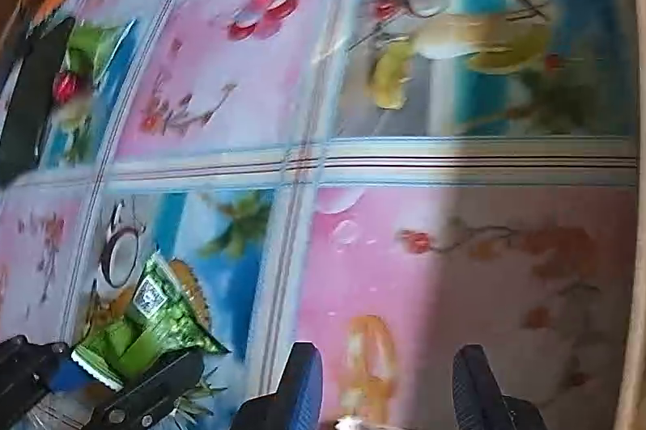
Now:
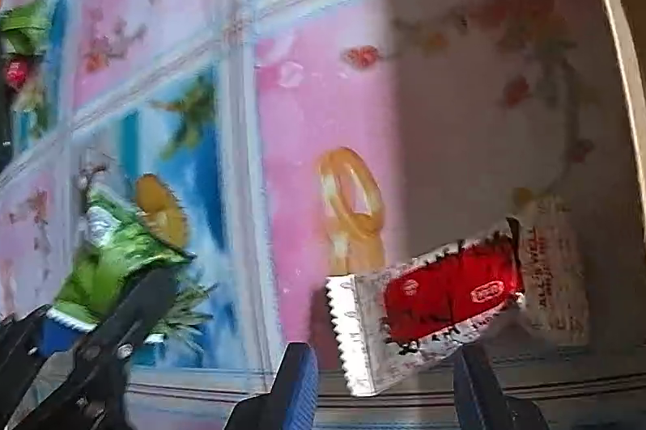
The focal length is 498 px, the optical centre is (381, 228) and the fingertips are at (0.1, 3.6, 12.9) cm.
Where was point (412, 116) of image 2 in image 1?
[445, 311]
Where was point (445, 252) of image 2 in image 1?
out of view
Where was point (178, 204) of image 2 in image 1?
[205, 302]
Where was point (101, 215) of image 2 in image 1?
[152, 287]
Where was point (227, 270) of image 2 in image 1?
[239, 380]
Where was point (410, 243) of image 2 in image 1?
[413, 416]
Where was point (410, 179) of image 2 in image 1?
[428, 362]
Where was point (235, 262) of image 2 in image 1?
[249, 375]
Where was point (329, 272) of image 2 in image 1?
[338, 415]
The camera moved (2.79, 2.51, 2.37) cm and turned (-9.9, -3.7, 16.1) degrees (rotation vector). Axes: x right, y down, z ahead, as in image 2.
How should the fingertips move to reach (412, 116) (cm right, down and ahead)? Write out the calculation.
In image 1: (445, 311)
Lens distortion: small
Without the rotation = (445, 311) rotated by (9.9, 3.7, -16.1) degrees = (485, 200)
Parallax in y = 200 - 116 = 84 px
Pixels from centre = 200 - 228 = -28 px
Depth = (focal length * move down - pixels from centre * move ahead) / parallax = (498 * 2.51 - (-28) * 2.37) / 84 = (1249.98 - (-66.36)) / 84 = 1316.34 / 84 = 15.7 cm
Right of the camera = (x - centre x) * depth / focal length = (412 - 381) * 15.7 / 498 = 1.0 cm
Down from the camera = (y - centre y) * depth / focal length = (116 - 228) * 15.7 / 498 = -3.5 cm
Offset = (right, down, depth) - fingertips = (1.0, -3.5, 15.7) - (0.1, 3.6, 12.9) = (0.9, -7.1, 2.8) cm
Would the fingertips close on that exact spot? no
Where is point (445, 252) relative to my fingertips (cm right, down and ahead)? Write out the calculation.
In image 1: out of view, so can't triangulate
Depth ≈ 13.1 cm
Right of the camera = (x - centre x) * depth / focal length = (445 - 381) * 13.1 / 498 = 1.7 cm
Down from the camera = (y - centre y) * depth / focal length = (252 - 228) * 13.1 / 498 = 0.6 cm
Offset = (right, down, depth) - fingertips = (1.7, 0.6, 13.1) - (0.1, 3.6, 12.9) = (1.6, -3.0, 0.2) cm
Would the fingertips close on that exact spot? no
